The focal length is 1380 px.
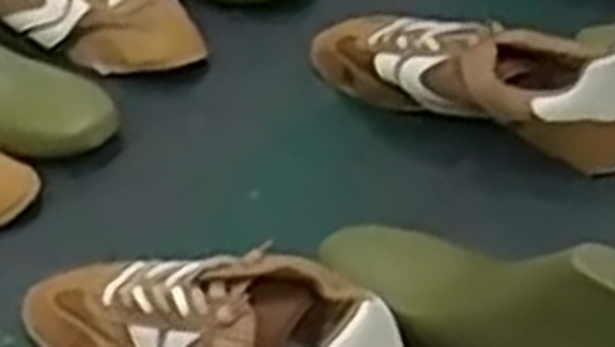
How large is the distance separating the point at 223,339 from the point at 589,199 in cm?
28.2

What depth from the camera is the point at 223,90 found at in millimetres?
1067

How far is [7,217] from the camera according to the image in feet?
2.966

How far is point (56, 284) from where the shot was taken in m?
0.824

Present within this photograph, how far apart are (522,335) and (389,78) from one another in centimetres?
27.4

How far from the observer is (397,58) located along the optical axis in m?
0.938

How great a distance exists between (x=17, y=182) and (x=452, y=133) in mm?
293

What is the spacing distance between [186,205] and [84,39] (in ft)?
0.730

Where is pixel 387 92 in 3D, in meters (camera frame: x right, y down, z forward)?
(0.056, -0.056, 0.962)

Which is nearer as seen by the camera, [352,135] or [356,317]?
[356,317]

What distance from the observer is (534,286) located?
0.710m

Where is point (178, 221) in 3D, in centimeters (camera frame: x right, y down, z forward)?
(-8.3, 3.1, 89.3)

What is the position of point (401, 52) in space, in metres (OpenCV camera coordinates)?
(0.064, -0.082, 0.939)

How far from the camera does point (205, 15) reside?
1.115m

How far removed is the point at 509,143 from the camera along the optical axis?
0.918 meters

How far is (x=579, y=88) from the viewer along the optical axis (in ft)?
2.793

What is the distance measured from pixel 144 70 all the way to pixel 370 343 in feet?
1.268

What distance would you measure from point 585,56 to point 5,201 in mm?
392

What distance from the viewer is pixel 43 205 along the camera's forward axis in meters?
0.931
